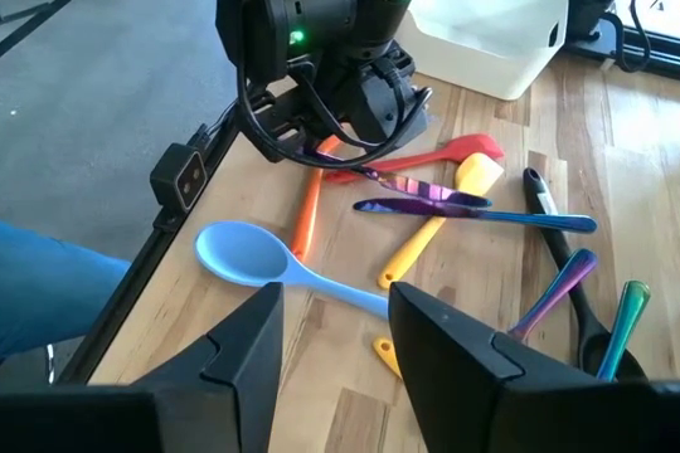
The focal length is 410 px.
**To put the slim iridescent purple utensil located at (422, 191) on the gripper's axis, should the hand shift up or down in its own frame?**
Down

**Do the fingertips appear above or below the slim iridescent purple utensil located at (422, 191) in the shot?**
Below

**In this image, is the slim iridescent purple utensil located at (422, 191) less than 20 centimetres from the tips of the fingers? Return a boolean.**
False

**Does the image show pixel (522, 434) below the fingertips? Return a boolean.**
True

